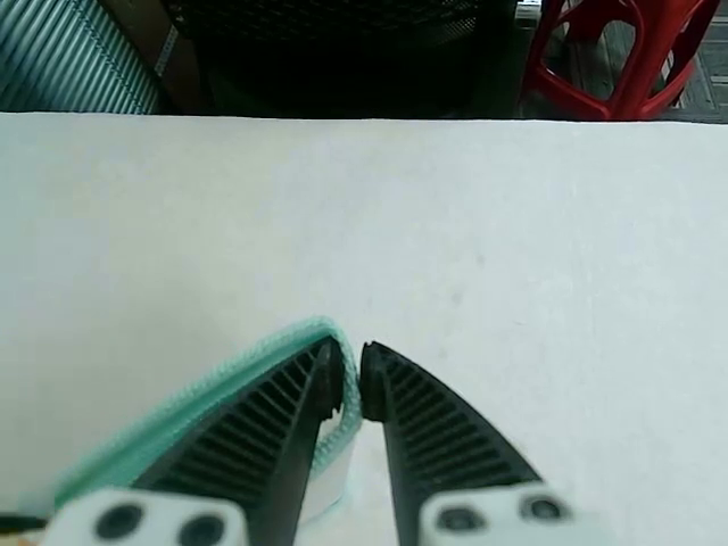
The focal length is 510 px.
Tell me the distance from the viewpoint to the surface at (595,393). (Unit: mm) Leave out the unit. 317
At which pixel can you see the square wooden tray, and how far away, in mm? Not in frame.
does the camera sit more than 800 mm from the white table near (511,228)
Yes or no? No.
